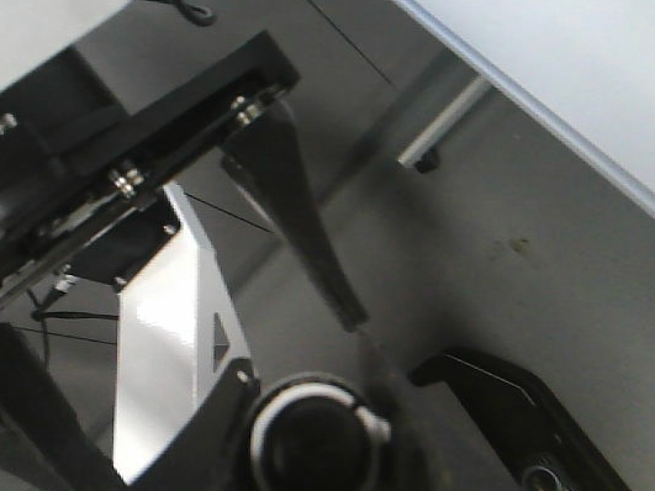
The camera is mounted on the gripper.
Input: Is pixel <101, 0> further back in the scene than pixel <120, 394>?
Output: nope
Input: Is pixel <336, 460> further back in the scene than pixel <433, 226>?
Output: nope
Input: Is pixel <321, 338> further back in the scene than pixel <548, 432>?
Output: yep
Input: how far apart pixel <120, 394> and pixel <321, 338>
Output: approx. 74.4 centimeters
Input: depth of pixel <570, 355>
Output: approx. 99.5 centimeters
